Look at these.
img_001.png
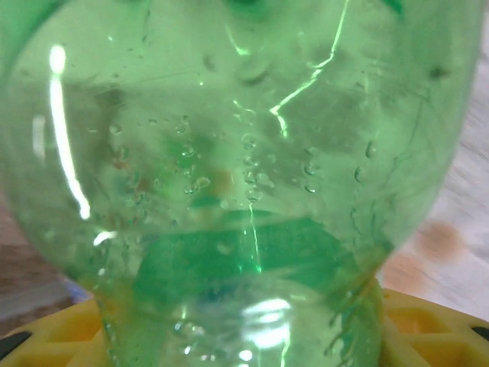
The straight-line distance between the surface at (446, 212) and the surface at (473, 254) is 1.2 inches.
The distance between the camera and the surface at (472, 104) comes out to 7.4 inches.
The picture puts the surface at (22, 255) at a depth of 26.6 inches.
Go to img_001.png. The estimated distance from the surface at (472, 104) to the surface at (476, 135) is 0.8 inches.
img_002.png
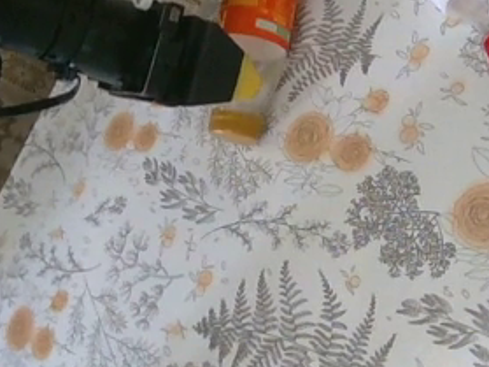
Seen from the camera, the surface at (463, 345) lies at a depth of 15.3 inches.
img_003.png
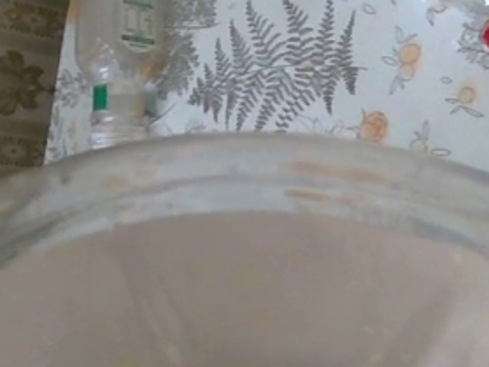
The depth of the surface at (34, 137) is 29.0 inches.
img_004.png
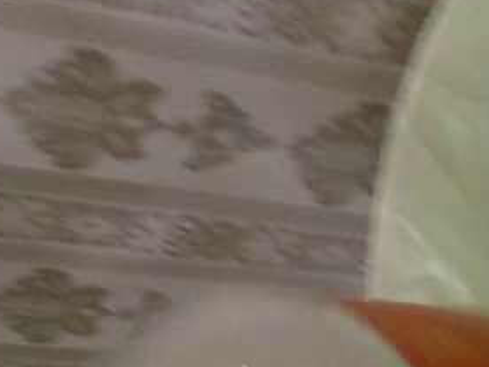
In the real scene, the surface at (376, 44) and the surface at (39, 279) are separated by 8.7 inches, point to point.
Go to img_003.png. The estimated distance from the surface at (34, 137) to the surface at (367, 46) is 18.2 inches.
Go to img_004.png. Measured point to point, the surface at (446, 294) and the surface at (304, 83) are 4.4 inches apart.
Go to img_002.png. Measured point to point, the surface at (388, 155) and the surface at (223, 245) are 5.6 inches apart.
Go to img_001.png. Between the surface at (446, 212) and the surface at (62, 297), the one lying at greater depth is the surface at (62, 297).
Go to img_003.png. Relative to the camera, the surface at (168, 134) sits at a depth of 20.6 inches.
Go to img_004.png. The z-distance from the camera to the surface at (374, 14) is 11.6 inches.
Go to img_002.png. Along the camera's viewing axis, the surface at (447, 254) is 16.1 inches out.
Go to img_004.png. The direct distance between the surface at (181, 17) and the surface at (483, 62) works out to 5.2 inches.
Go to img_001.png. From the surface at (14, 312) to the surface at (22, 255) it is 7.9 inches.
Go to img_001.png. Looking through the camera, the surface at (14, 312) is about 29.8 inches away.
